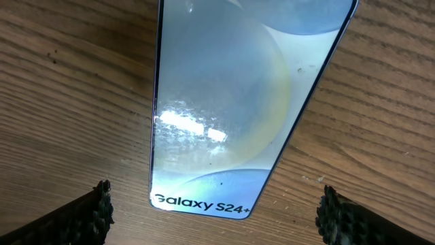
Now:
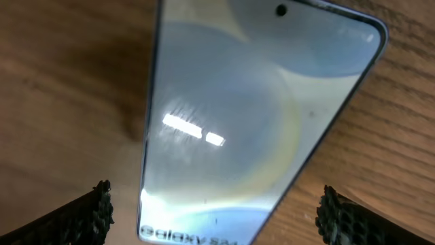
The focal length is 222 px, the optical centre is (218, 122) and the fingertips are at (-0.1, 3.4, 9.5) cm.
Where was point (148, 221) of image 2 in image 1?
[159, 190]
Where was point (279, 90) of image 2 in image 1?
[270, 51]
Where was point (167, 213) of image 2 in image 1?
[175, 181]
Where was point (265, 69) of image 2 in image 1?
[257, 32]
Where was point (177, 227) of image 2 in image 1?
[186, 193]
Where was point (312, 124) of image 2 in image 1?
[301, 81]
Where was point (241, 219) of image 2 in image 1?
[244, 180]
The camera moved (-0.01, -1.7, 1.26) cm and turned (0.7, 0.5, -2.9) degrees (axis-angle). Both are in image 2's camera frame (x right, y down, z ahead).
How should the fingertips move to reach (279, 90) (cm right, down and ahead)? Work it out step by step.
Same point in image 1: (270, 51)
Lens distortion: small
Corrected for the turn = (270, 51) rotated by (-0.7, -0.5, 2.9) degrees = (271, 57)
Disparity in y = 57 − 90 = -33 px
Pixels from centre = 57 − 122 = -65 px
Depth = (focal length × move down − pixels from centre × move ahead) ÷ disparity = (222 × (-1.7) − (-65) × 1.26) ÷ (-33) = (-377.4 − (-81.9)) ÷ (-33) = -295.5 ÷ (-33) = 9.0 cm
Right of the camera = (x − centre x) × depth ÷ focal length = (279 − 218) × 9.0 ÷ 222 = 2.5 cm
Down from the camera = (y − centre y) × depth ÷ focal length = (90 − 122) × 9.0 ÷ 222 = -1.3 cm
From the fingertips = (right, down, depth) − fingertips = (2.5, -1.3, 9.0) − (-0.1, 3.4, 9.5) = (2.6, -4.7, -0.5) cm
Is that point where the fingertips would close? no
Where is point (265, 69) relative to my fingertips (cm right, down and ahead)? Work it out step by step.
Same point in image 1: (257, 32)
Lens distortion: small
Corrected for the turn = (257, 32) rotated by (-0.7, -0.5, 2.9) degrees = (259, 37)
Disparity in y = 37 − 69 = -32 px
Pixels from centre = 37 − 122 = -85 px
Depth = (focal length × move down − pixels from centre × move ahead) ÷ disparity = (222 × (-1.7) − (-85) × 1.26) ÷ (-32) = (-377.4 − (-107.1)) ÷ (-32) = -270.3 ÷ (-32) = 8.4 cm
Right of the camera = (x − centre x) × depth ÷ focal length = (265 − 218) × 8.4 ÷ 222 = 1.8 cm
Down from the camera = (y − centre y) × depth ÷ focal length = (69 − 122) × 8.4 ÷ 222 = -2.0 cm
From the fingertips = (right, down, depth) − fingertips = (1.8, -2.0, 8.4) − (-0.1, 3.4, 9.5) = (1.9, -5.4, -1.1) cm
Is that point where the fingertips would close? no
